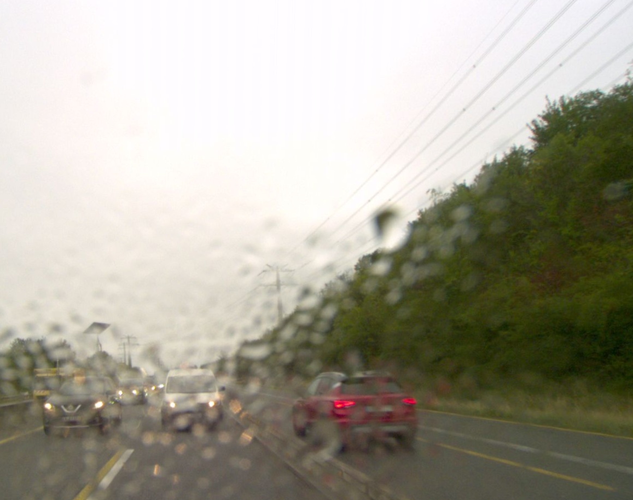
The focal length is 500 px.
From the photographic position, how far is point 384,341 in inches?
1386

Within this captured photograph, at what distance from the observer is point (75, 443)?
11193mm

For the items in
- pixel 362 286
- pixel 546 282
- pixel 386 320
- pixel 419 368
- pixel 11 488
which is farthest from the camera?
pixel 362 286

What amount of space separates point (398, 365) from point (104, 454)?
24341mm

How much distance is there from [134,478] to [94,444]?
4.83 meters

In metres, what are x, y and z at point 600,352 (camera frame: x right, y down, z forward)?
(8.20, 3.32, 17.38)

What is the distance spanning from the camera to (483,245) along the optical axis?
113ft

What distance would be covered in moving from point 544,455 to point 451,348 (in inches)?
634

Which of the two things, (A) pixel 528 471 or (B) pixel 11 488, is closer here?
(B) pixel 11 488

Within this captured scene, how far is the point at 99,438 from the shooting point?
11962mm

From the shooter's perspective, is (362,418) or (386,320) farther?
(386,320)

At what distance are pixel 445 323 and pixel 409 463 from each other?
21.2m

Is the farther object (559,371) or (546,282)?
(546,282)

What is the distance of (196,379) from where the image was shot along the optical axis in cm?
1509

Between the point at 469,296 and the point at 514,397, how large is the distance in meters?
9.25

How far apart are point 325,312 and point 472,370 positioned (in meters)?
30.3

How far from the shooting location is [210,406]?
46.0 feet

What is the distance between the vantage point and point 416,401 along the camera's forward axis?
23.5 ft

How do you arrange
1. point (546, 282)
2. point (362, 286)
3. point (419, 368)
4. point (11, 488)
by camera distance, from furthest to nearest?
point (362, 286) > point (419, 368) > point (546, 282) > point (11, 488)

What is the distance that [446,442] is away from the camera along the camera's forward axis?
6.86 metres

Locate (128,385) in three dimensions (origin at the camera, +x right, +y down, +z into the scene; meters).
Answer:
(-11.48, 7.99, 28.24)

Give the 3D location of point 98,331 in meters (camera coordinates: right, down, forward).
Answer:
(-19.20, 6.62, 40.85)

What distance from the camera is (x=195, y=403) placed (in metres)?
13.0
